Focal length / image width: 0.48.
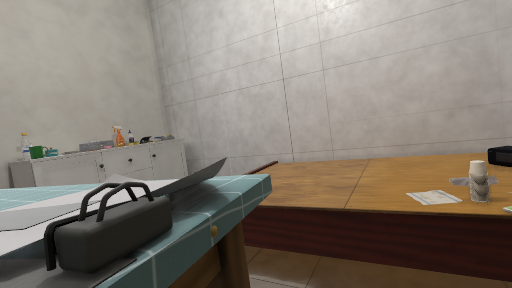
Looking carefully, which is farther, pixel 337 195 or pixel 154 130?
pixel 154 130

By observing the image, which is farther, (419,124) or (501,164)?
(419,124)

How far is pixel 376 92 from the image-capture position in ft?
7.05

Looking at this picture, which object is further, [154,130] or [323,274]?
[154,130]

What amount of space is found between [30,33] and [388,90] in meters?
3.12

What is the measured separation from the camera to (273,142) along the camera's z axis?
267.9cm

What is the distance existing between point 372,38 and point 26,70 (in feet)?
9.68

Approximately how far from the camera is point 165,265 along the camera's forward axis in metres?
0.16

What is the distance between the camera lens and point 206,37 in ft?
9.61

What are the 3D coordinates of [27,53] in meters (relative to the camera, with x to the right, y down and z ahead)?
(-1.969, -0.780, 2.175)

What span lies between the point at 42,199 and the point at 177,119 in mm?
3049

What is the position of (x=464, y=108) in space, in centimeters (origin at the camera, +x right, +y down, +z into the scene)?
(155.1, -26.4, 187.8)

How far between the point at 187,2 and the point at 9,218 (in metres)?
3.29

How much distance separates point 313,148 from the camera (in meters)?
2.48

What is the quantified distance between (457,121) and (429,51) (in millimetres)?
574

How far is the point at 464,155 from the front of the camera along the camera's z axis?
1.81 m

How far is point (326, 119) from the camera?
7.807ft

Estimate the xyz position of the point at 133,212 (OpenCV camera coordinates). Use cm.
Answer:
(-7.4, 4.1, 15.2)

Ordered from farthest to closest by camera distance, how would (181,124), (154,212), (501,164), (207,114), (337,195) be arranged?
1. (181,124)
2. (207,114)
3. (501,164)
4. (337,195)
5. (154,212)

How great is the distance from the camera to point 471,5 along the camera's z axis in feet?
5.87

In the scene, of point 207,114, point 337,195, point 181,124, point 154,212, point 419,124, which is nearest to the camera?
point 154,212

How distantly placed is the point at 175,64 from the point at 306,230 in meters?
2.77

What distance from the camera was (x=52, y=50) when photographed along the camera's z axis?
233.7 centimetres
